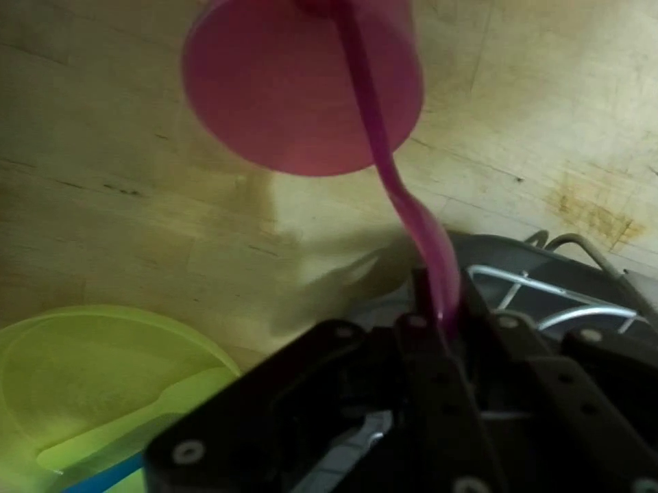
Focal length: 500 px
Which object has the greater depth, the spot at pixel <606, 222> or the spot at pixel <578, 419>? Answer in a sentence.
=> Comparing the spot at pixel <606, 222> with the spot at pixel <578, 419>, the object at greater depth is the spot at pixel <606, 222>.
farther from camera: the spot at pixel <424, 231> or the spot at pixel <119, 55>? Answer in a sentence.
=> Of the two, the spot at pixel <424, 231> and the spot at pixel <119, 55>, the farther is the spot at pixel <119, 55>.
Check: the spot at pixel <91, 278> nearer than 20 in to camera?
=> Yes.
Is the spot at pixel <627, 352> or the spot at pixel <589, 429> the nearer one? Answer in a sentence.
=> The nearer to the camera, of the spot at pixel <627, 352> and the spot at pixel <589, 429>, is the spot at pixel <589, 429>.
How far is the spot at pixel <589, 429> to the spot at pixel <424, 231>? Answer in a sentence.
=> The direct distance between the spot at pixel <589, 429> and the spot at pixel <424, 231> works out to 3.2 in.
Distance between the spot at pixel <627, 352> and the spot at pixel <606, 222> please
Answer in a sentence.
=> Taking depth into account, the spot at pixel <627, 352> and the spot at pixel <606, 222> are 8.0 in apart.
